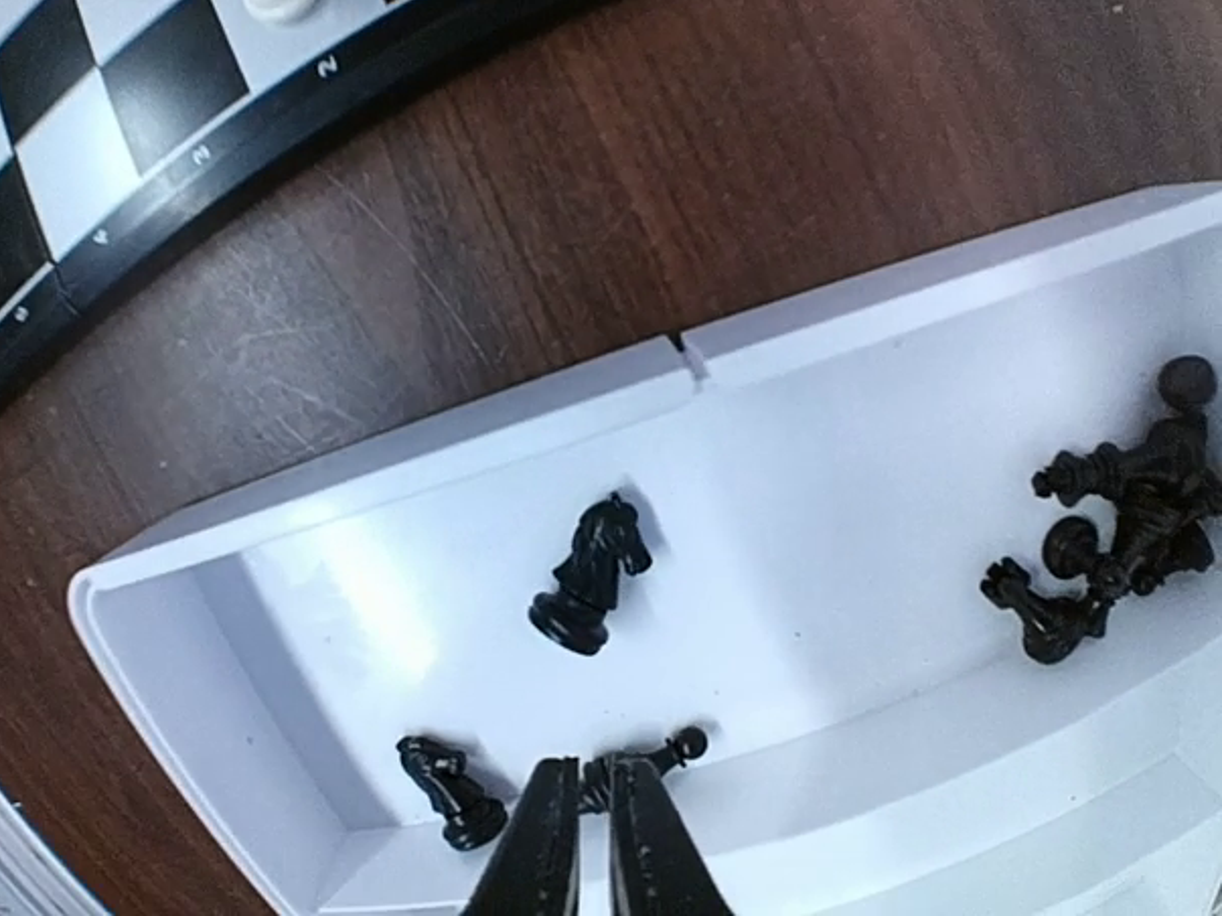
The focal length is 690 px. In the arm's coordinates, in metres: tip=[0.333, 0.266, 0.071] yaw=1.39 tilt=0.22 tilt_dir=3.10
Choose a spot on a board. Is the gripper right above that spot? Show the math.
Board: pixel (108, 90)
Going straight down, the gripper lands at: (600, 640)
Error right in the picture ≈ -0.104 m
Error up in the picture ≈ 0.123 m
Picture right, in the arm's axes = (cos(yaw), sin(yaw)) = (cos(1.39), sin(1.39)) = (0.180, 0.984)
Picture up, in the arm's axes = (-sin(yaw), cos(yaw)) = (-0.984, 0.180)
Move = error right · picture right + error up · picture up = -0.104 · (0.180, 0.984) + 0.123 · (-0.984, 0.180) = (-0.140, -0.080) m
New position = tip + move = (0.333, 0.266) + (-0.140, -0.080) = (0.193, 0.186) m
Length of the move = √((-0.140)² + (-0.080)²) = 0.161 m
Lined up (within 0.02 m)? 0.161 ≥ 0.02, so no
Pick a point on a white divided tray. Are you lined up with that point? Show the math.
White divided tray: pixel (827, 465)
Going straight down, the gripper lands at: (600, 640)
Error right in the picture ≈ 0.047 m
Error up in the picture ≈ 0.035 m
Picture right, in the arm's axes = (cos(yaw), sin(yaw)) = (cos(1.39), sin(1.39)) = (0.180, 0.984)
Picture up, in the arm's axes = (-sin(yaw), cos(yaw)) = (-0.984, 0.180)
Move = error right · picture right + error up · picture up = 0.047 · (0.180, 0.984) + 0.035 · (-0.984, 0.180) = (-0.026, 0.053) m
New position = tip + move = (0.333, 0.266) + (-0.026, 0.053) = (0.307, 0.319) m
Length of the move = √((-0.026)² + 0.053²) = 0.059 m
Lined up (within 0.02 m)? 0.059 ≥ 0.02, so no
